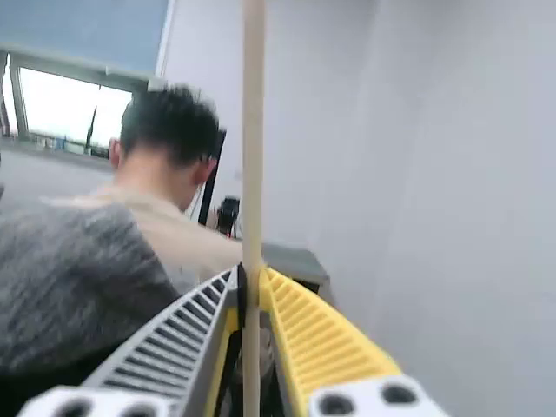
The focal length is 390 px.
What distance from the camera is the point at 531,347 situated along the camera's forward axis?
32.39 inches

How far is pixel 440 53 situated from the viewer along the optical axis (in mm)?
1389

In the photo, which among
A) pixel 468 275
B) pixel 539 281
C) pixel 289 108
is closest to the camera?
pixel 539 281

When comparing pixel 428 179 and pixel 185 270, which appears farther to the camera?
pixel 428 179

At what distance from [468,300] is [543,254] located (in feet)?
0.76

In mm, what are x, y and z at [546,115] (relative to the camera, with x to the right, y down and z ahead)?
(652, -205, 927)

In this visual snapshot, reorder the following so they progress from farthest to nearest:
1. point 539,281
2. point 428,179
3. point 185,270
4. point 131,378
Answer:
point 428,179 → point 539,281 → point 185,270 → point 131,378

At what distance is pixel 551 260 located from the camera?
83.2 cm

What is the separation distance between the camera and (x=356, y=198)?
5.519 feet

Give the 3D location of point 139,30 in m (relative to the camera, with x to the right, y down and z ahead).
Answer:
(-0.609, -0.814, 1.872)

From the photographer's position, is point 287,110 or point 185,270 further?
point 287,110

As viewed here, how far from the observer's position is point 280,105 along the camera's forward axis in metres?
1.82

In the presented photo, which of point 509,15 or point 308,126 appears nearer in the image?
point 509,15

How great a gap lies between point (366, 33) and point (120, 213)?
177.7 cm

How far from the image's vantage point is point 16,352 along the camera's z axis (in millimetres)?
325

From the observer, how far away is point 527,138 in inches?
37.99

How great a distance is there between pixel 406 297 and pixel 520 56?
76.6cm

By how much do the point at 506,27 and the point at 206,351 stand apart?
1337 mm

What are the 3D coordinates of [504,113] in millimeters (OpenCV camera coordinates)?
(625, -239, 1052)

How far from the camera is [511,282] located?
0.91m

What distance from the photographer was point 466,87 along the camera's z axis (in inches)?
48.10

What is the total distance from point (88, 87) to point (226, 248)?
1668 millimetres

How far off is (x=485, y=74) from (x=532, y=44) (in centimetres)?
16.1
